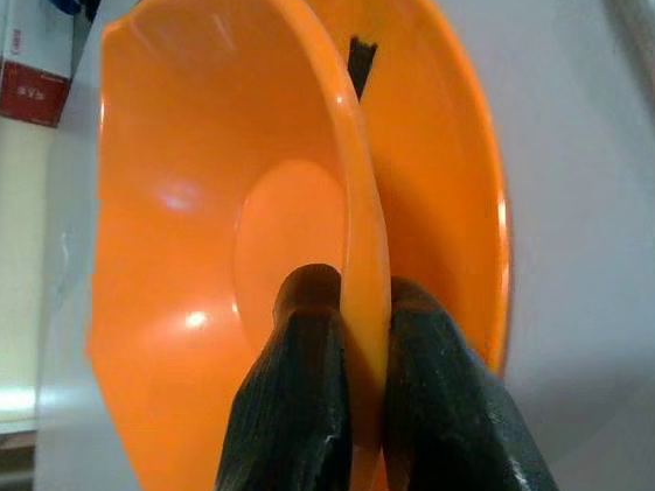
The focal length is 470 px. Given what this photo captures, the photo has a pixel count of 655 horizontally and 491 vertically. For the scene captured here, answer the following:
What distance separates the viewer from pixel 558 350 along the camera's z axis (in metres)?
0.114

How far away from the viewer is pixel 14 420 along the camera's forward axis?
76.2 cm

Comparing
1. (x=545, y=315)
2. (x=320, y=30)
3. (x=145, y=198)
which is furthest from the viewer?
(x=145, y=198)

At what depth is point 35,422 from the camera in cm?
77.4

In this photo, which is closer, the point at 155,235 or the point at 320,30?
the point at 320,30

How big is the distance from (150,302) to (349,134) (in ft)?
0.620

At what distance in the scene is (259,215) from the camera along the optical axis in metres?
0.208

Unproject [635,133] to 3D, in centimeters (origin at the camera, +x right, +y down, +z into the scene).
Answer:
(6.8, -2.5, 10.7)

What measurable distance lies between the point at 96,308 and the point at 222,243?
0.072 m

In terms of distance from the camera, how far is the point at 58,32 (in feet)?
2.838

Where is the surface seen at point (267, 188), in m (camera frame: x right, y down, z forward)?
(-0.026, -0.024, 0.203)

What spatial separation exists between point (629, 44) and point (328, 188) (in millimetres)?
90

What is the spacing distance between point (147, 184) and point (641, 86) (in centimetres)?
19.6

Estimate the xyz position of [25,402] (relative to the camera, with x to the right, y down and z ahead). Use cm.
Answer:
(-50.4, 26.3, 77.5)

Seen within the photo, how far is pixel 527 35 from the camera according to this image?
0.130 metres

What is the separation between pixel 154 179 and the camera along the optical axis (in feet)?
0.737

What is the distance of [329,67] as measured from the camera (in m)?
0.081

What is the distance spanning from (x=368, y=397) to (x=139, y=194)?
19.1 centimetres

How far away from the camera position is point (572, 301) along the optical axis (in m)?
0.113

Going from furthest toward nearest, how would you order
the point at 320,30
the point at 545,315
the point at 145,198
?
the point at 145,198 → the point at 545,315 → the point at 320,30

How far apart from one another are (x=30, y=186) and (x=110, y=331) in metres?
0.802

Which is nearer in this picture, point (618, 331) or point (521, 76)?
point (618, 331)

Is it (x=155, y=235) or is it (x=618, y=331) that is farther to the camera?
(x=155, y=235)
